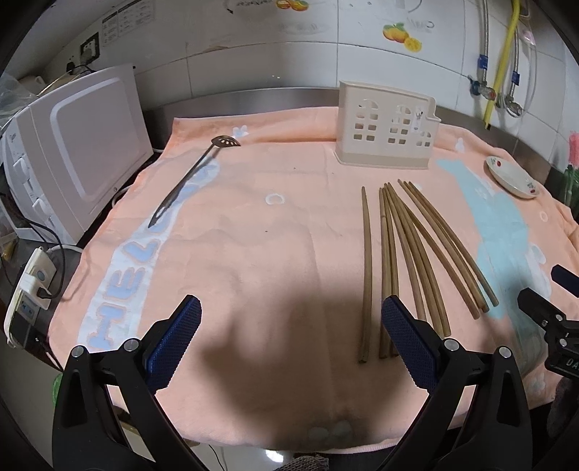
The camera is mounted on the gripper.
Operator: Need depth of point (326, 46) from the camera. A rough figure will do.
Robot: ~13 inches
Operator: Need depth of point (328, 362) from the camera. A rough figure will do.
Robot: ~6 inches
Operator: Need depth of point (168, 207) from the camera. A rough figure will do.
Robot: ~11 inches
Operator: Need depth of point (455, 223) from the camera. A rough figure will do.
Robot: ~10 inches
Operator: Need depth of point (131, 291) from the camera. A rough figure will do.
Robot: ~8 inches
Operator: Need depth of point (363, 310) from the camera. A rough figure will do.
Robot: ~7 inches
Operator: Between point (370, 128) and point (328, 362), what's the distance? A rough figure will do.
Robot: ~13 inches
